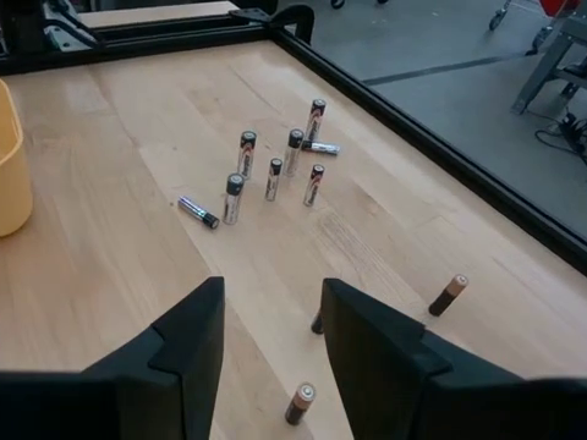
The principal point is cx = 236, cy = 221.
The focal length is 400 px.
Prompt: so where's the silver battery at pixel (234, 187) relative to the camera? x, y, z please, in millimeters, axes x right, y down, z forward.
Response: (-4, -27, 324)

